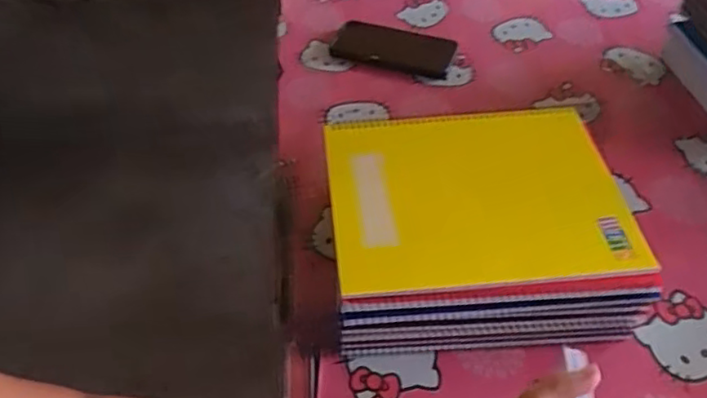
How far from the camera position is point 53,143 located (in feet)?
6.270

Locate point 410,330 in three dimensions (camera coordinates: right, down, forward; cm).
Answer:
(4.7, 10.8, 51.2)

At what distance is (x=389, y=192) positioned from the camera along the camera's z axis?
64.0 cm

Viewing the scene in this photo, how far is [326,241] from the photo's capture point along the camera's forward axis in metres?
0.632

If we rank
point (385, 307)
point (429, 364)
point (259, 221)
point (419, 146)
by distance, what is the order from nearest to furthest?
1. point (385, 307)
2. point (429, 364)
3. point (419, 146)
4. point (259, 221)

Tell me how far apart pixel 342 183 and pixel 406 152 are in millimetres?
70

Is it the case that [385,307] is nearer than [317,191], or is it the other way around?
[385,307]

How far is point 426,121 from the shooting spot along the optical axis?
0.612 m

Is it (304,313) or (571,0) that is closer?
(304,313)

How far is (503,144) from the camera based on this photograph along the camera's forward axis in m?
0.613

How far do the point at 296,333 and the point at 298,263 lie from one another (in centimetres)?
9.3

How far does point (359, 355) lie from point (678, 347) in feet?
0.907

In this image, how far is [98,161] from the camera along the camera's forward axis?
1.912 meters

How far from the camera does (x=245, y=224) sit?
1.801 meters

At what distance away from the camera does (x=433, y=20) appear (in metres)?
0.919

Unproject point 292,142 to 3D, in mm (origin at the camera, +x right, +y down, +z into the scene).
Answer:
(-73, -68, 750)

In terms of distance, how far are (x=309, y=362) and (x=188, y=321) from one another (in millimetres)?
1382

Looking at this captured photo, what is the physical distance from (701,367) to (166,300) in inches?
62.06

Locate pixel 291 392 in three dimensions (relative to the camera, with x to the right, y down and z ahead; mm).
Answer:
(-52, 161, 516)

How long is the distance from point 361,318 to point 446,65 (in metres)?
0.439

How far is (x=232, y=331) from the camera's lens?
180.3 cm

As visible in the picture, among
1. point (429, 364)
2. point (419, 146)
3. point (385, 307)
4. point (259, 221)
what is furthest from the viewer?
point (259, 221)

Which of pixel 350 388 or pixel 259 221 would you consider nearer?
pixel 350 388
